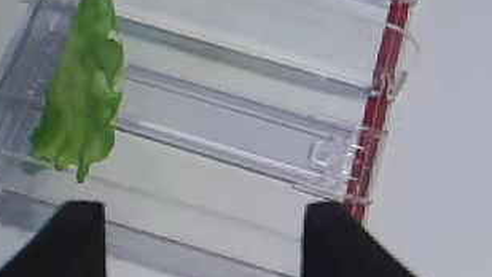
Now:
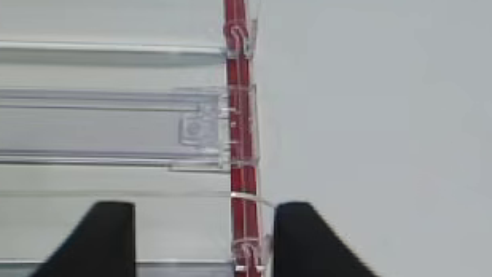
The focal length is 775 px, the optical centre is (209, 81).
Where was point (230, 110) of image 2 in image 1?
[358, 148]
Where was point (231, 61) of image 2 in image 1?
[372, 98]
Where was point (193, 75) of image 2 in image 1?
[335, 103]
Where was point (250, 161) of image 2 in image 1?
[363, 201]
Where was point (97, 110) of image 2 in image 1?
[244, 115]
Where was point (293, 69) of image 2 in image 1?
[428, 122]
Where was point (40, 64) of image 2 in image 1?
[206, 58]
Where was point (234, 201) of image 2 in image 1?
hidden
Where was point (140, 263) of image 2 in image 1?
[247, 263]
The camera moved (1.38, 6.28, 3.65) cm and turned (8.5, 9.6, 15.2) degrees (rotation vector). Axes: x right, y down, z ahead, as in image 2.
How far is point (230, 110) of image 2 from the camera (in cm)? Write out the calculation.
Same point in image 1: (358, 148)
Lens distortion: small
Corrected for the turn = (358, 148) rotated by (-8.5, -9.6, -15.2) degrees = (257, 238)
Parallax in y = 238 - 110 = 128 px
Pixels from centre = 238 - 81 = 157 px
Depth = (focal length * move down - pixels from centre * move ahead) / parallax = (775 * 6.28 - 157 * 3.65) / 128 = (4867 - 573.05) / 128 = 4293.95 / 128 = 33.5 cm
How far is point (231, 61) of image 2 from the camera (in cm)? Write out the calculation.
Same point in image 1: (372, 98)
Lens distortion: small
Corrected for the turn = (372, 98) rotated by (-8.5, -9.6, -15.2) degrees = (256, 185)
Parallax in y = 185 - 61 = 124 px
Pixels from centre = 185 - 81 = 104 px
Depth = (focal length * move down - pixels from centre * move ahead) / parallax = (775 * 6.28 - 104 * 3.65) / 124 = (4867 - 379.6) / 124 = 4487.4 / 124 = 36.2 cm
